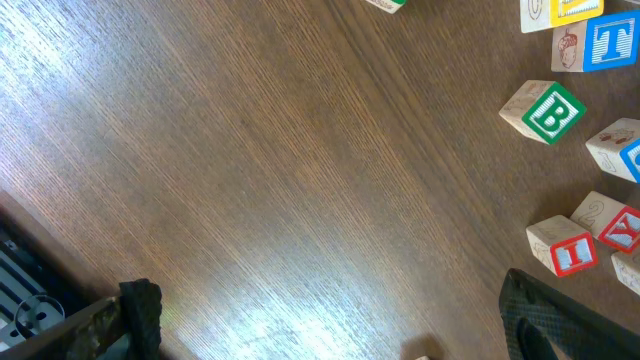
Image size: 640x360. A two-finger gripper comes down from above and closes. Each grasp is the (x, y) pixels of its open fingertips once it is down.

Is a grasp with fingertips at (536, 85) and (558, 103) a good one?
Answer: No

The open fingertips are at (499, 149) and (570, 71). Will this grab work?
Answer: No

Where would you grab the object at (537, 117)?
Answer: [[515, 71], [540, 148]]

